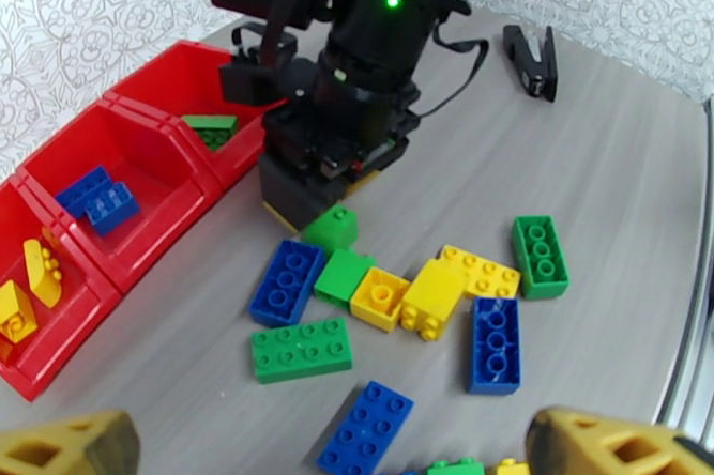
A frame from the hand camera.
In image coordinates, must the blue brick at (375, 419) move up or down to reach the yellow lego at (377, 297)?
[A] up [B] down
-> A
i want the green brick at (303, 350) where the blue brick at (375, 419) is. how far left/right, up/down and forward/back in camera terms?
[A] 0.044 meters to the left / 0.036 meters down / 0.034 meters back [B] 0.044 meters to the right / 0.036 meters up / 0.034 meters back [C] 0.044 meters to the right / 0.036 meters down / 0.034 meters back [D] 0.044 meters to the left / 0.036 meters up / 0.034 meters back
-> C
